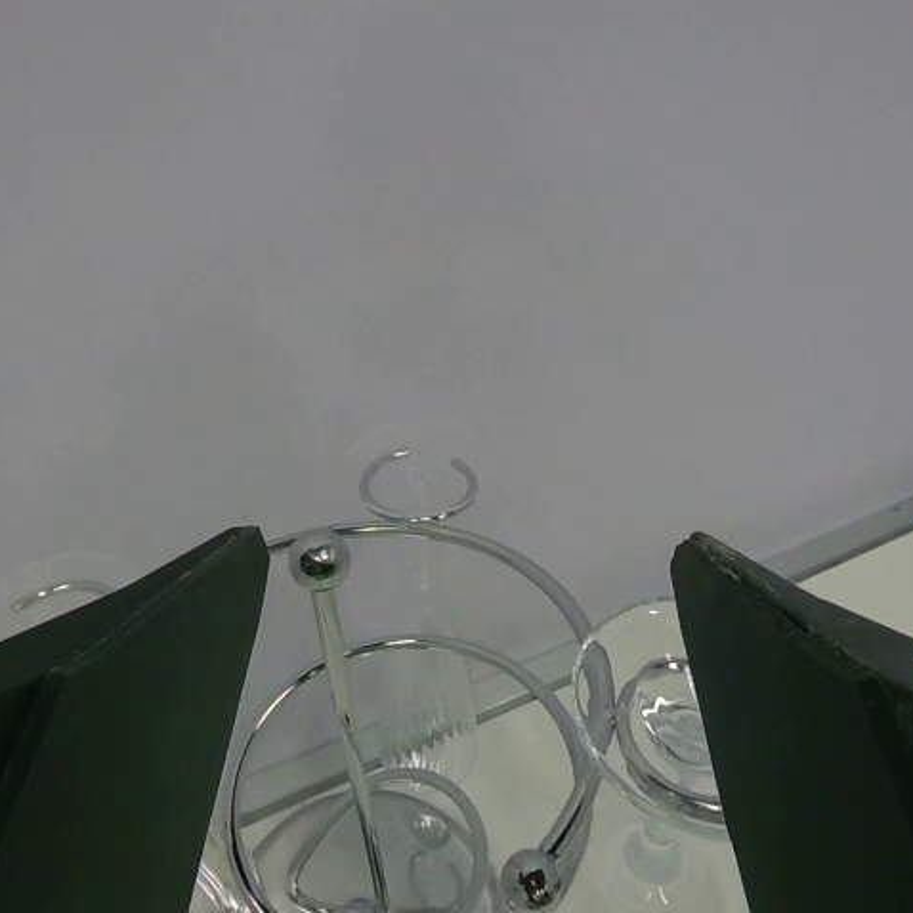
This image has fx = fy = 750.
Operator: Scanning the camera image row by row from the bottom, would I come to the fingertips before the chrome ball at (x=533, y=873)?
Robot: no
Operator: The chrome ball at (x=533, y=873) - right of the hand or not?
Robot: yes
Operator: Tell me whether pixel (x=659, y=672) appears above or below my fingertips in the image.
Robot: below
